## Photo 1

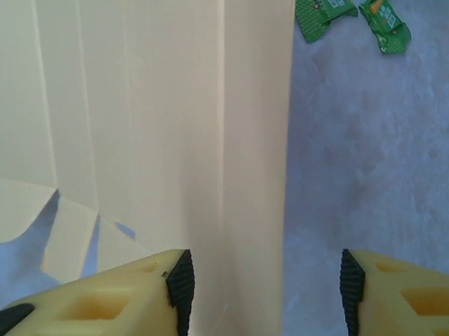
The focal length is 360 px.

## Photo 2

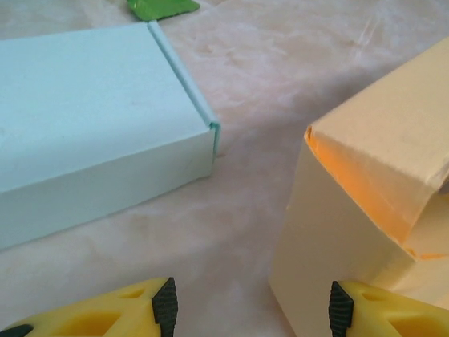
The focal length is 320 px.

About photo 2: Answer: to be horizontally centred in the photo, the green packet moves right.
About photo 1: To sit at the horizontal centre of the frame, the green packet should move left.
